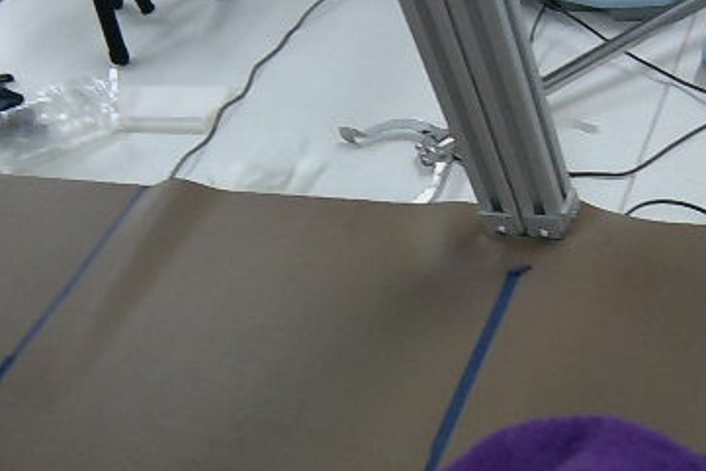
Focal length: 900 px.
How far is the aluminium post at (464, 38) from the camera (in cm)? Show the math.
Actual size ≈ 6.6 cm
Endpoints: (419, 53), (521, 20)
Size in the image = √((521 - 419)² + (53 - 20)²) = 107 px
Distance = focal length · actual size / size in the image = 900 · 6.6 / 107 = 55.5 cm
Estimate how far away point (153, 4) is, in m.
1.321
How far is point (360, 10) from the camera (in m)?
1.152
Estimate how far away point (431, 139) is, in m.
0.926
